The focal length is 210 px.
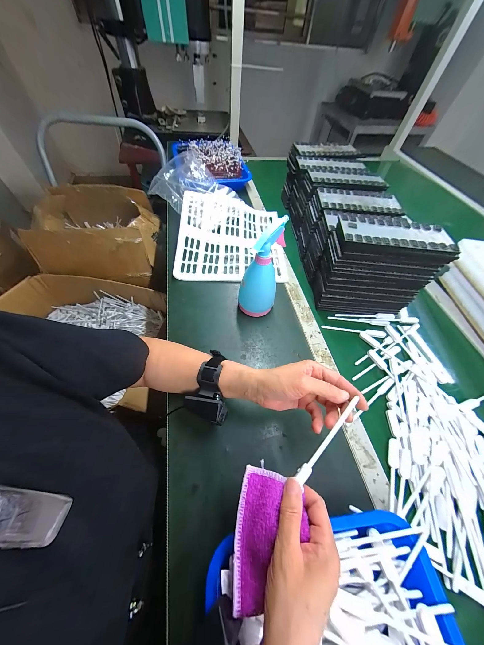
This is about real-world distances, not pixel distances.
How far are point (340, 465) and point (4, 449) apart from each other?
40.5 centimetres

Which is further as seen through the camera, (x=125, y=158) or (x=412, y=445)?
(x=125, y=158)

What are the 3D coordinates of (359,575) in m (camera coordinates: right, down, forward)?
(0.142, 0.307, 0.250)

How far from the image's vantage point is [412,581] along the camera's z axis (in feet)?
0.810

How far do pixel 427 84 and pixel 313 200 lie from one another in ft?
3.623

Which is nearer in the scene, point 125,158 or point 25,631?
point 25,631

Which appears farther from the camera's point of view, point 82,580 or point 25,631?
point 82,580

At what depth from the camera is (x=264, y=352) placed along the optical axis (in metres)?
0.435

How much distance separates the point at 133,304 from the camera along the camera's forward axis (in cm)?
79.2

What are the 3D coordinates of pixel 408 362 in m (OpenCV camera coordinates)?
(0.350, 0.084, 0.433)

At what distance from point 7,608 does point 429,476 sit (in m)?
0.484

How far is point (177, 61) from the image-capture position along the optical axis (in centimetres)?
93.6

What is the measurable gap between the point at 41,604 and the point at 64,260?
0.847 m

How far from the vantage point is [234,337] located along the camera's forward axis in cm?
45.1

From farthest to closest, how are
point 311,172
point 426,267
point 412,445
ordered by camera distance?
point 311,172, point 426,267, point 412,445

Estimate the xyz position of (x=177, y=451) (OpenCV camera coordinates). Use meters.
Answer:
(-0.105, 0.209, 0.334)

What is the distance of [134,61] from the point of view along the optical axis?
90.3 cm

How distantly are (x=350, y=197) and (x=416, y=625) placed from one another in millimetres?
687

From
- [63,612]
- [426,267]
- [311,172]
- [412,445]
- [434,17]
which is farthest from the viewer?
[434,17]

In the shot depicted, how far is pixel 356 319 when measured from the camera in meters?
0.499

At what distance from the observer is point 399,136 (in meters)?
1.104

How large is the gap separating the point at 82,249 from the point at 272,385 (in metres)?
0.793

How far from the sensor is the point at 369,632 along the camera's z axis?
8.71 inches
